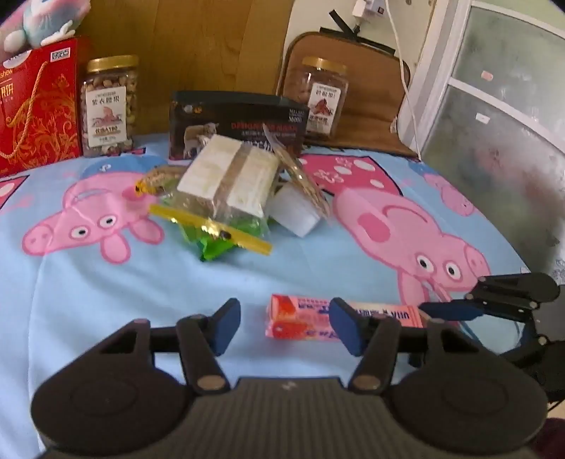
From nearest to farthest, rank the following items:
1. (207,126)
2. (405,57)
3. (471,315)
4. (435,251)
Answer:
(471,315) < (435,251) < (207,126) < (405,57)

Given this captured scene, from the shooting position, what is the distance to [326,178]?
1.182 ft

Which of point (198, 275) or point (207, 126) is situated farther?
point (207, 126)

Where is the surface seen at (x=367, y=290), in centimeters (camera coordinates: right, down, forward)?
(6.9, 4.1, 22.1)

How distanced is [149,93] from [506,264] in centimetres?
71.0

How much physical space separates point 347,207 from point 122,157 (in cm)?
32.2

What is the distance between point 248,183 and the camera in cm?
18.9

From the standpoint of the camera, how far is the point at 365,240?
27.1 centimetres

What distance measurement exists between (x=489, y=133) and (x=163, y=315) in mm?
712

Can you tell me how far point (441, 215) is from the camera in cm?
36.8

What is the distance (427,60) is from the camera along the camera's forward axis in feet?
1.74

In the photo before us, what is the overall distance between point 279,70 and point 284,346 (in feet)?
1.76

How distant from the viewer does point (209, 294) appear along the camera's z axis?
18.2 centimetres

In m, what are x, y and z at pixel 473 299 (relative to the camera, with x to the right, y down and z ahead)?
(0.152, 0.046, 0.175)

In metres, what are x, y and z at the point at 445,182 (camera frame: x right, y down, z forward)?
(0.353, -0.136, 0.508)

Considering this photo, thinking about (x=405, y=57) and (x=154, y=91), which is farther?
(x=405, y=57)

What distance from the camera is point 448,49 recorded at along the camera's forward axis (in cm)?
46.3

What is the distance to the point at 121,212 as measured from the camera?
0.732 feet

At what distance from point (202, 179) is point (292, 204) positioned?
8.1 cm

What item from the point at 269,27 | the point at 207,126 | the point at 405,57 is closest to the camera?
the point at 207,126

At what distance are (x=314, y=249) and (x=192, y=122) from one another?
233 mm

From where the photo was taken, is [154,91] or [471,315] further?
[154,91]

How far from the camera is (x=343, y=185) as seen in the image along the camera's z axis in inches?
13.90
